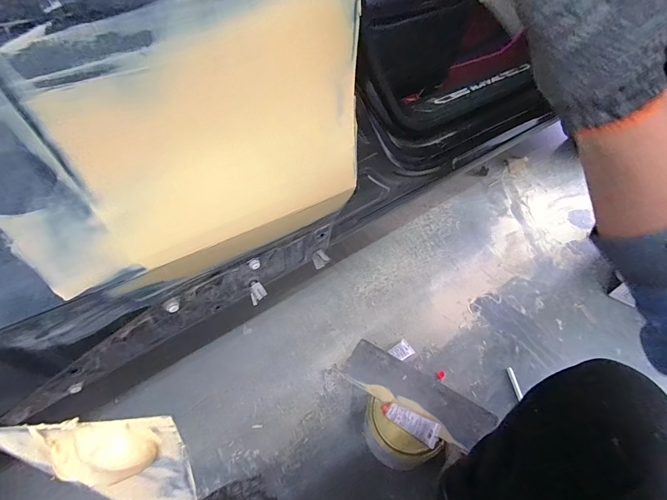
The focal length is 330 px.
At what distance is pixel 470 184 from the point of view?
1.310 metres

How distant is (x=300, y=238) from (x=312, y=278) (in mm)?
499

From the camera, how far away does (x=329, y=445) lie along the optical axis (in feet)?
2.464

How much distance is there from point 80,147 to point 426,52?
945 mm

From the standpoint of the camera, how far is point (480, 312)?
0.952 m

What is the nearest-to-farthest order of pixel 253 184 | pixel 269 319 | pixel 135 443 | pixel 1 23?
pixel 135 443 → pixel 1 23 → pixel 253 184 → pixel 269 319

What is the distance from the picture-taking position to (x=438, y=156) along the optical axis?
77.0cm

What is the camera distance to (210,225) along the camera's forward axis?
1.314 feet

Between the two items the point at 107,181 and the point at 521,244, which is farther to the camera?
the point at 521,244

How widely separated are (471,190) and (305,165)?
104.1 centimetres

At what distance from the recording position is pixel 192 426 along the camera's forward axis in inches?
30.28

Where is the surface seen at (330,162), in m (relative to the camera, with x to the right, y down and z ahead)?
(-0.004, -0.116, 0.435)

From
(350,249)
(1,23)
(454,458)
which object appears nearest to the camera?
(1,23)

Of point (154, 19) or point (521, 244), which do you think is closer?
point (154, 19)

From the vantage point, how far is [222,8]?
0.821 ft

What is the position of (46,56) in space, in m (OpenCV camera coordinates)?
(-0.181, -0.122, 0.208)

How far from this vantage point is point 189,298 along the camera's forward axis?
0.485 meters

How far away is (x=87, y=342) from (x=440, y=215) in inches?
42.80

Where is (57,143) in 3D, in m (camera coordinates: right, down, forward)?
(-0.206, -0.079, 0.245)

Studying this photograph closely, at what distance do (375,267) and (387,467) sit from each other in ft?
1.785

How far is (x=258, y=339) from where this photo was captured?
911 millimetres

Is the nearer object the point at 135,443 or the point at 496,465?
the point at 135,443

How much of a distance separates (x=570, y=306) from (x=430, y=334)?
1.407ft
